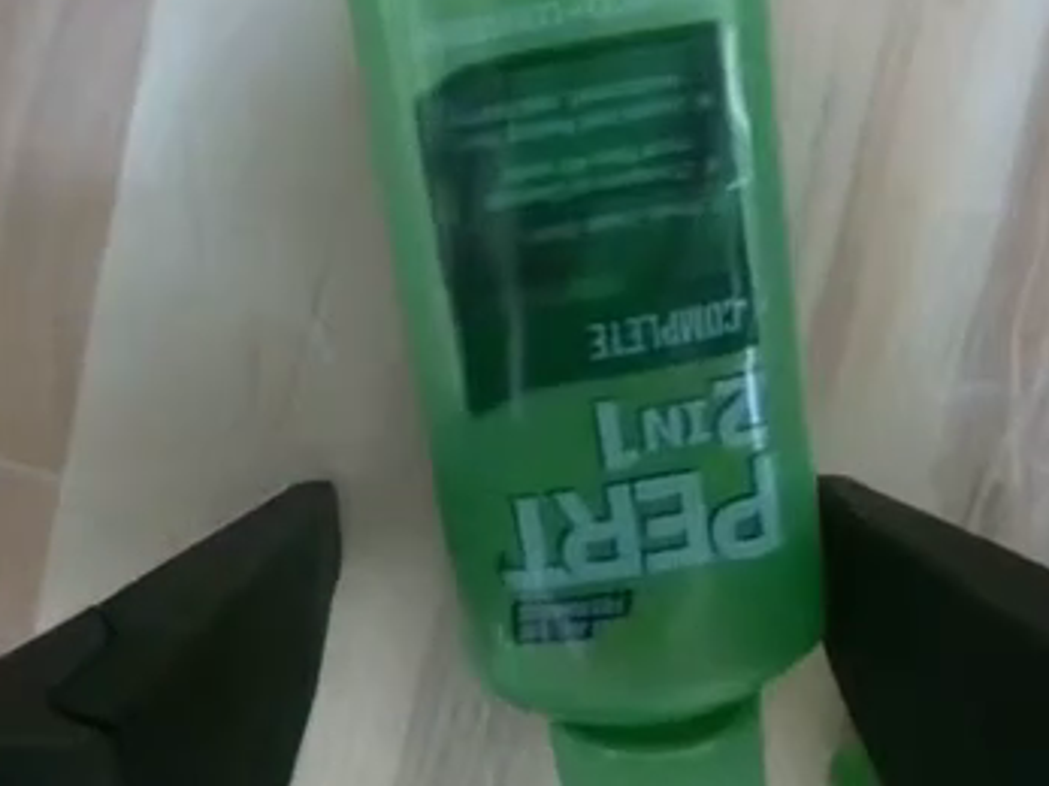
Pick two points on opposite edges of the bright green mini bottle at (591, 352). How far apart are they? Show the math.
Physical span: about 3.4 cm
Edge pixels: (417, 369), (794, 333)
Span in pixels = sqrt((794 - 417)^2 + (369 - 333)^2) = 379 px
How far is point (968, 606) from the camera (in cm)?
7.6
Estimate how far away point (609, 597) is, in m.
0.088
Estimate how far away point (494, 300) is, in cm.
8.4
